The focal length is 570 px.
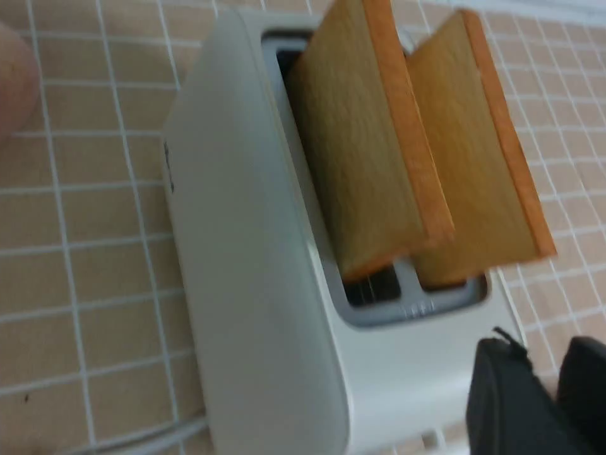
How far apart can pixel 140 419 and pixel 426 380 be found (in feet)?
0.61

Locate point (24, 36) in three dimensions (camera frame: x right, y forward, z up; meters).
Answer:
(-0.192, 0.403, 0.131)

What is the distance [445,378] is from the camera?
243 mm

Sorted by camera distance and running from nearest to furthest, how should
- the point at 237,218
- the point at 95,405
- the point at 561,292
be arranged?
the point at 237,218 < the point at 95,405 < the point at 561,292

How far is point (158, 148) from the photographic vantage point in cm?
42.2

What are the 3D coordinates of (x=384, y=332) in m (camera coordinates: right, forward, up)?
(0.034, 0.237, -0.044)

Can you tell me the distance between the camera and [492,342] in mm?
110

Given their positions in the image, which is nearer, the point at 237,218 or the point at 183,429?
the point at 237,218

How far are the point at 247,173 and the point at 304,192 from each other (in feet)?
0.13

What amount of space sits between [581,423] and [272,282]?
170 millimetres

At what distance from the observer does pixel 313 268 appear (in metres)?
0.24

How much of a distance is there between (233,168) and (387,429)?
0.475ft

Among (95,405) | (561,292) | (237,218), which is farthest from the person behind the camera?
(561,292)

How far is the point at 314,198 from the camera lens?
9.87 inches

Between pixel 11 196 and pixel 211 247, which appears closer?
pixel 211 247

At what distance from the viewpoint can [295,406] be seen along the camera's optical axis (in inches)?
9.66

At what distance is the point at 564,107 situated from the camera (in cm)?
66.1

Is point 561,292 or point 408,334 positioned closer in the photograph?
point 408,334

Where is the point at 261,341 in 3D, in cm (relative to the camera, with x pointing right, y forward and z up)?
(-1.9, 26.9, -5.4)

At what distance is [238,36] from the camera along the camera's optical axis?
0.28 metres

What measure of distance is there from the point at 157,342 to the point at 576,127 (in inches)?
21.08

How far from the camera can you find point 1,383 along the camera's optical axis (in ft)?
1.05
